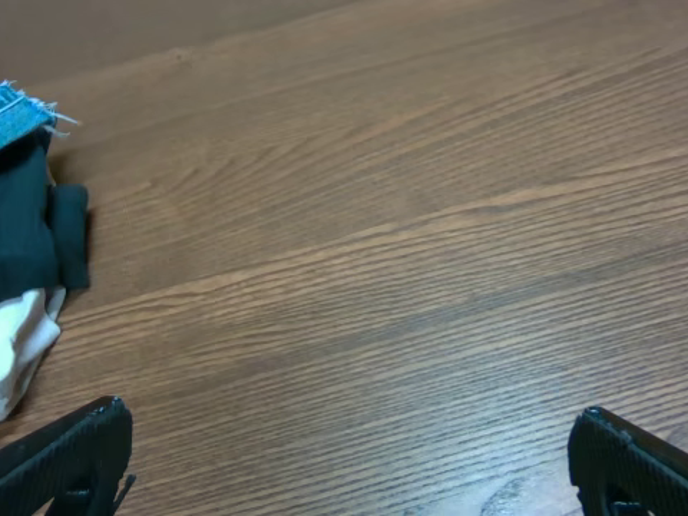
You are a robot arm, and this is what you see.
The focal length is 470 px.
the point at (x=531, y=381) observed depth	22 centimetres
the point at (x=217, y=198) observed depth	35 centimetres
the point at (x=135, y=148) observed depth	41 centimetres
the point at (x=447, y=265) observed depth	27 centimetres
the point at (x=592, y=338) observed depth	23 centimetres
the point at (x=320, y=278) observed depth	28 centimetres
